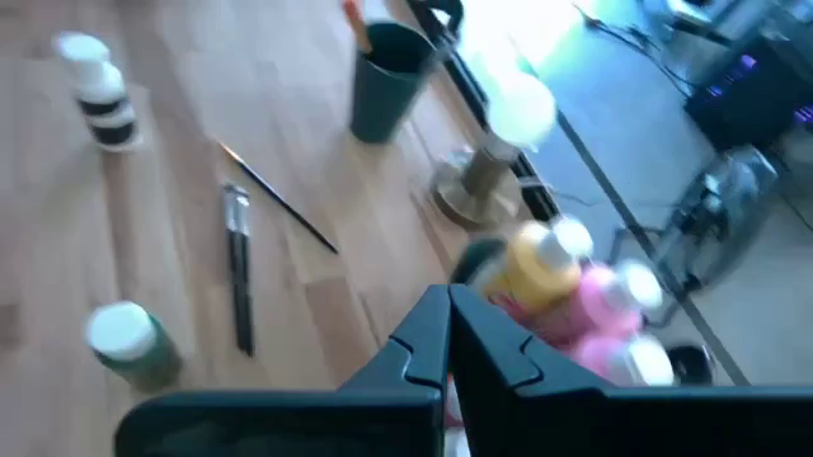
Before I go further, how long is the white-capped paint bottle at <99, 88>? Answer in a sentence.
From one end to the other, the white-capped paint bottle at <99, 88> is roughly 10.2 cm.
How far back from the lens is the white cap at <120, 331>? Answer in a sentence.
From where the picture was taken, the white cap at <120, 331> is about 21.1 cm away.
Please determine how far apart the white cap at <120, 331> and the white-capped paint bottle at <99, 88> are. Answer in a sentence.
The estimated distance from the white-capped paint bottle at <99, 88> to the white cap at <120, 331> is 20.2 cm.
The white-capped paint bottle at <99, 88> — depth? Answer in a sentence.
In camera coordinates, the white-capped paint bottle at <99, 88> has a depth of 30.4 cm.
